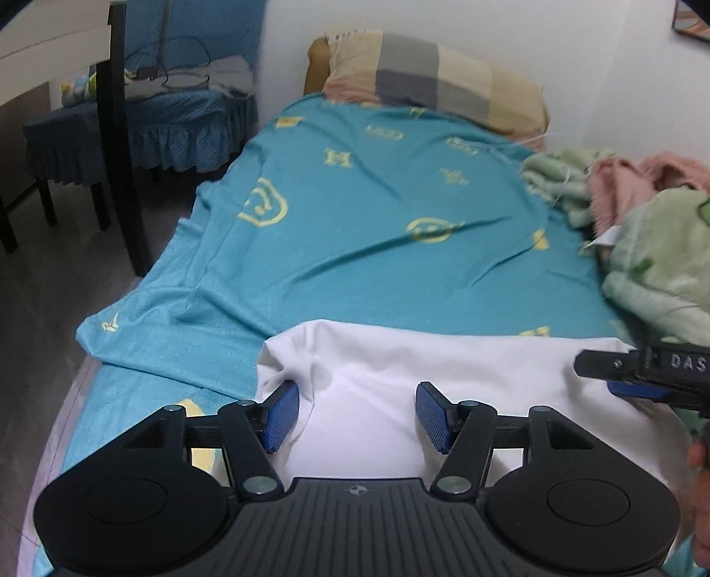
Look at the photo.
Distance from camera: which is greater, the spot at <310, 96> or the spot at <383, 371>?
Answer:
the spot at <310, 96>
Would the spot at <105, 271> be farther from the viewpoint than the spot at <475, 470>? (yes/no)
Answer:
yes
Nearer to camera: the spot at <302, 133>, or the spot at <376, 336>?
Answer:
the spot at <376, 336>
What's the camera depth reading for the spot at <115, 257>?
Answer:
approximately 764 millimetres
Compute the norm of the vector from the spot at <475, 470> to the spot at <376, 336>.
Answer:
approximately 118 millimetres
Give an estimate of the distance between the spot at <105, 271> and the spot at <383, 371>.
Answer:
approximately 916 millimetres
